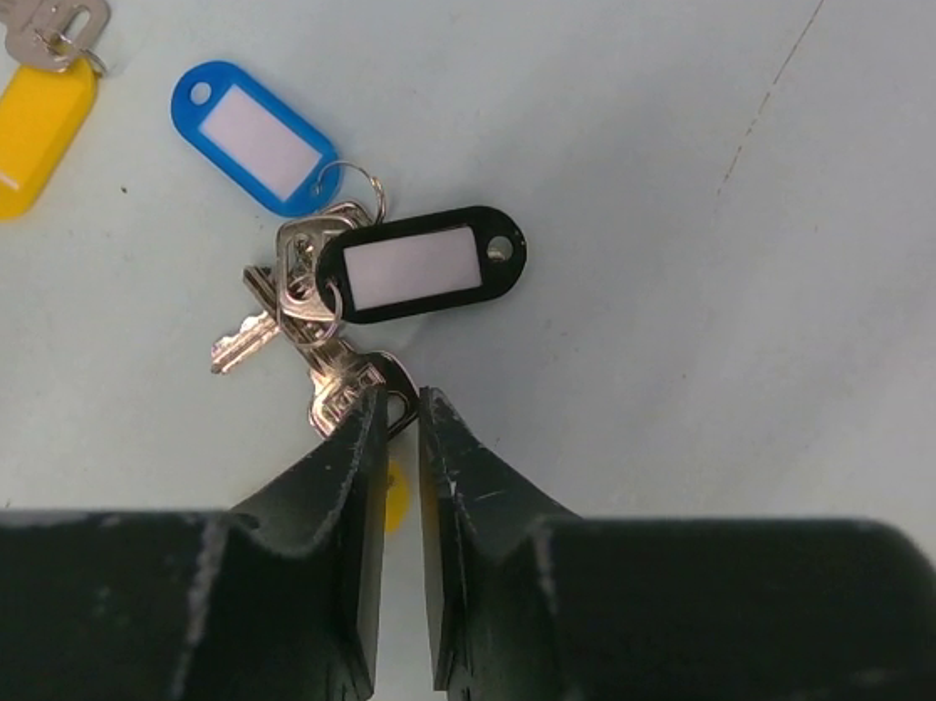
What width must the gripper clear to close on the blue-tagged key seen at (244, 129)? I need it in centimetres.

It's about 2.2cm across.

Along its longest axis, how long is the blue-tagged key seen at (244, 129)? I need it in centimetres.

around 4.8cm

Along the viewing direction, how far away is the silver key seen at (39, 12)? I need it in centimetres.

Estimated at 16.4cm.

